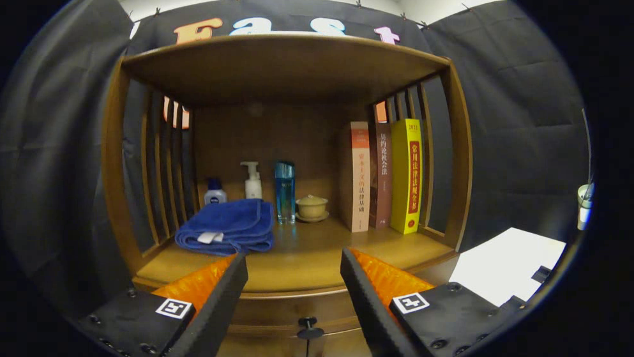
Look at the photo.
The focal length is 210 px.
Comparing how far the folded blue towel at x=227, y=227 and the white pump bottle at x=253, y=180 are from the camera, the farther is the white pump bottle.
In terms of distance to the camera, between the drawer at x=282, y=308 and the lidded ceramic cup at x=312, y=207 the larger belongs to the lidded ceramic cup.
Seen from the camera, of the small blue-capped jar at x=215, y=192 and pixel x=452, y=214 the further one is the small blue-capped jar at x=215, y=192.
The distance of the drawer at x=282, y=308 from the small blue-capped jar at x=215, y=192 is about 39.5cm.
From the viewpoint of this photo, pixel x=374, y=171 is 47.3cm away.
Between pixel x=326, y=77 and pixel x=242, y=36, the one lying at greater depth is pixel x=326, y=77.
